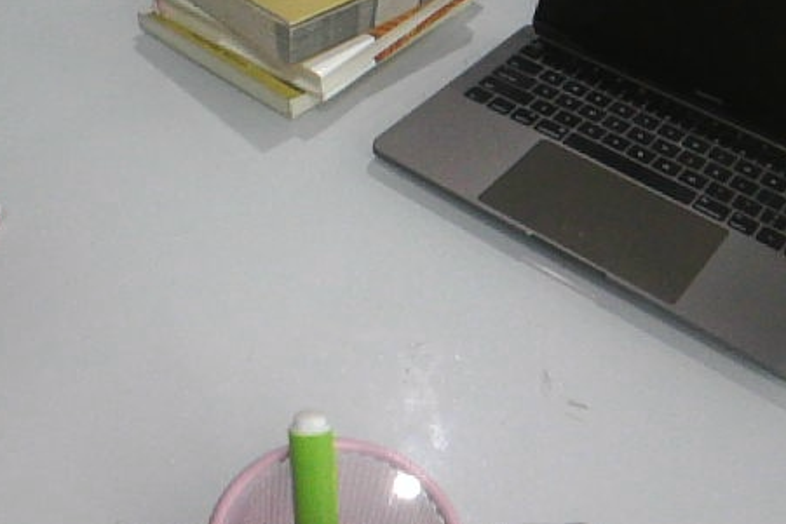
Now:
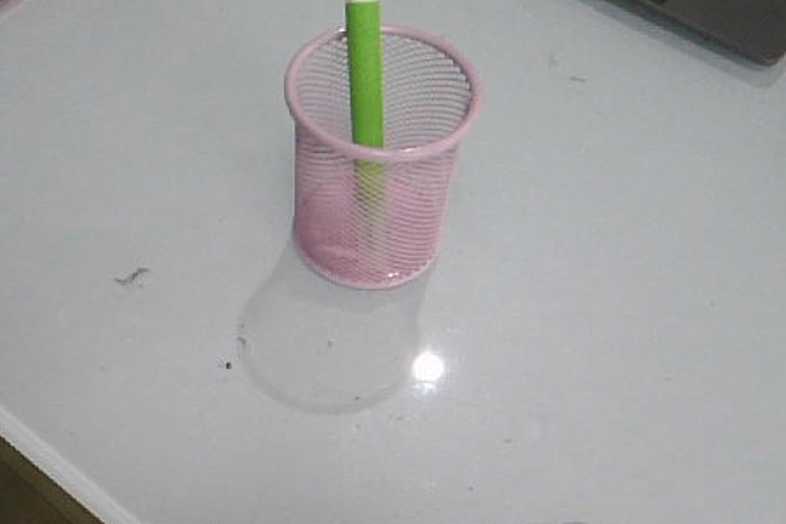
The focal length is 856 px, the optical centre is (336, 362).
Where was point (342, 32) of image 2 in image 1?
[286, 455]
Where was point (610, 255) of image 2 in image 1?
out of view
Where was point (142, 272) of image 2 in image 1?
out of view
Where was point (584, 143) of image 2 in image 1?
[590, 499]
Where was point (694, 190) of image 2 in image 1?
out of view
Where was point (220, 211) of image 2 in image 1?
out of view
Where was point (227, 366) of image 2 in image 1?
out of view
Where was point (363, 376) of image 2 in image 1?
out of view
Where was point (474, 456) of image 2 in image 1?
out of view
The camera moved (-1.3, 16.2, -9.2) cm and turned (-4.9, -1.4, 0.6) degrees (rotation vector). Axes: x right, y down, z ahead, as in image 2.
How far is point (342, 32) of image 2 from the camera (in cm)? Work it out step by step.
Match in image 1: (286, 455)
Lens distortion: small
Corrected for the turn = (286, 455) rotated by (4.9, 1.4, -0.6) degrees = (308, 382)
Disparity in y = 382 - 32 = 350 px
Pixels from centre = 382 - 362 = 20 px
Depth = (focal length * move down - pixels from centre * move ahead) / disparity = (856 * 16.2 - 20 * (-9.2)) / 350 = (13867.2 - (-184)) / 350 = 14051.2 / 350 = 40.1 cm
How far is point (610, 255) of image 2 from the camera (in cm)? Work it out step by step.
Match in image 1: out of view, so can't triangulate
Estimated depth ≈ 47.3 cm
